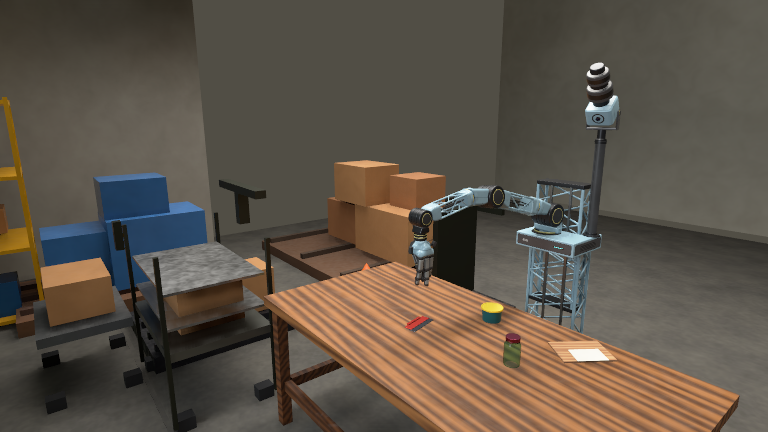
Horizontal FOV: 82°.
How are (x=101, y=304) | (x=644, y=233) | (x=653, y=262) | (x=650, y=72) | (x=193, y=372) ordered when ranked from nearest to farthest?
(x=101, y=304) < (x=193, y=372) < (x=653, y=262) < (x=644, y=233) < (x=650, y=72)

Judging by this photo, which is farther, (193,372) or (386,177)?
(386,177)

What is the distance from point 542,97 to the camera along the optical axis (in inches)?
354.07

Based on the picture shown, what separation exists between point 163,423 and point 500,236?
5062 mm

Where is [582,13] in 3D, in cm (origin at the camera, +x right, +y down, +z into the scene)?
(362.1, -369.4, 814.0)

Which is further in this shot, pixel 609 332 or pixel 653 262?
pixel 653 262

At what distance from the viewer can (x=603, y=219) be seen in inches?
299.78

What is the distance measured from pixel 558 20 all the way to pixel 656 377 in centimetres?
840.5

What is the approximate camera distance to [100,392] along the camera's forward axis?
2900mm

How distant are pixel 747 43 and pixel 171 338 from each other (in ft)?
26.62

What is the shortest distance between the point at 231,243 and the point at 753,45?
25.925 feet

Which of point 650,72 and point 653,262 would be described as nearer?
point 653,262

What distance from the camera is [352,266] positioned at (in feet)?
16.19

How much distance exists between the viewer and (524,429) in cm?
141.3

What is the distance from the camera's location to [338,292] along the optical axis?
250.9 cm

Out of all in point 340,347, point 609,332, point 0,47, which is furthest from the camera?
point 0,47

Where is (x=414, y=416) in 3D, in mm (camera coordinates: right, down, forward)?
(104, 683, 1521)

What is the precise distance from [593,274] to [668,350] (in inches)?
65.55

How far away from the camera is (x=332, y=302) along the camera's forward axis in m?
2.38

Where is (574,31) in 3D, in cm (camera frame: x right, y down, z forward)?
(354.4, -343.2, 830.0)

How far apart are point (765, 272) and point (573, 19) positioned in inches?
213.81

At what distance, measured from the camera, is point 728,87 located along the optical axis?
21.725 ft

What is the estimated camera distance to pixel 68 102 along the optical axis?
4.86m
